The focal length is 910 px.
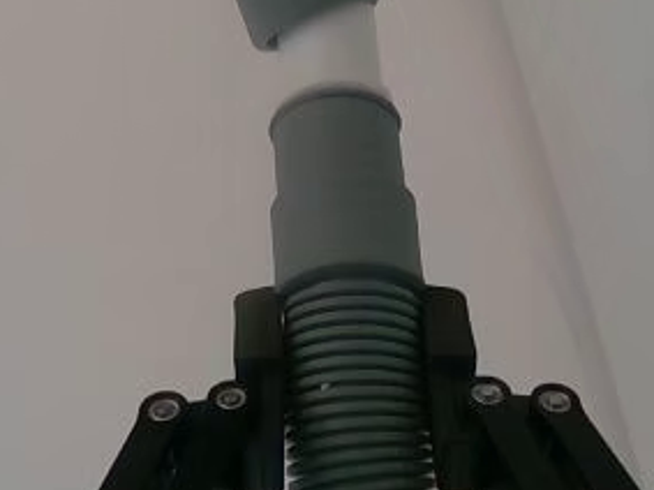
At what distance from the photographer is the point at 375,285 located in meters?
0.15

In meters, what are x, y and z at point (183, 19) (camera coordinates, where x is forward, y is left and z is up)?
(0.583, 0.093, 0.146)

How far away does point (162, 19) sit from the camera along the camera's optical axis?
22.89 inches

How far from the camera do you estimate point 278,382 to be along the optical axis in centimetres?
14.7

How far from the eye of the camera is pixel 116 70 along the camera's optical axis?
0.57 m

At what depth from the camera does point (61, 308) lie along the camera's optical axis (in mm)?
545

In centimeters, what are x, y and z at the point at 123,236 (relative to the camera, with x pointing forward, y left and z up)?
(55.4, 12.4, 0.5)

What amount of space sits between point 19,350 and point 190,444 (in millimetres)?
436

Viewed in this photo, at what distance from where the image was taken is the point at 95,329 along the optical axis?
54.5cm

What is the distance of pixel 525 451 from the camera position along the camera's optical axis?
0.417ft

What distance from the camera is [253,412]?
145 mm

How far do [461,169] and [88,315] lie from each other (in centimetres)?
24.1

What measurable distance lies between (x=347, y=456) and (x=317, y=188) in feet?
0.15

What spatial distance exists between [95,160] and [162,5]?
11.1 centimetres

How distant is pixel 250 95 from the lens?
0.58 metres

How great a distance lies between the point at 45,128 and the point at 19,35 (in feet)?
0.21

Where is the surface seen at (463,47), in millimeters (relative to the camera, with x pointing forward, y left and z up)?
(583, -88, 127)

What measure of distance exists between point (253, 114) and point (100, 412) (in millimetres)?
205

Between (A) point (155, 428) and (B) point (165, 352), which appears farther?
(B) point (165, 352)

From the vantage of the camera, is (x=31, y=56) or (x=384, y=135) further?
(x=31, y=56)
